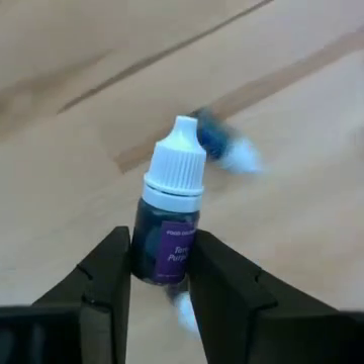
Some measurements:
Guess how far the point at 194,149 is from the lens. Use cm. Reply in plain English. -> The image puts the point at 194,149 at a depth of 9.2 cm.
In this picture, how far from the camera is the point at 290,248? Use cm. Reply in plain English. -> Relative to the camera, the point at 290,248 sits at a depth of 22.1 cm.
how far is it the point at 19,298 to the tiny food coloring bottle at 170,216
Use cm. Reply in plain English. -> The straight-line distance between the point at 19,298 and the tiny food coloring bottle at 170,216 is 13.4 cm.
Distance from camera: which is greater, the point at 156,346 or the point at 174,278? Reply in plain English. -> Seen from the camera, of the point at 156,346 and the point at 174,278 the further one is the point at 156,346.
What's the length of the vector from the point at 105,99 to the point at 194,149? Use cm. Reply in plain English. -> The distance of the point at 105,99 from the point at 194,149 is about 8.8 cm.
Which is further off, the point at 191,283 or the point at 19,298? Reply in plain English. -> From the camera's viewpoint, the farther of the point at 191,283 and the point at 19,298 is the point at 19,298.
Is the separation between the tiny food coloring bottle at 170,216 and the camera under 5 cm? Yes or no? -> No
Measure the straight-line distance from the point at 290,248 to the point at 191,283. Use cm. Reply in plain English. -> The estimated distance from the point at 191,283 to the point at 290,248 is 13.9 cm.
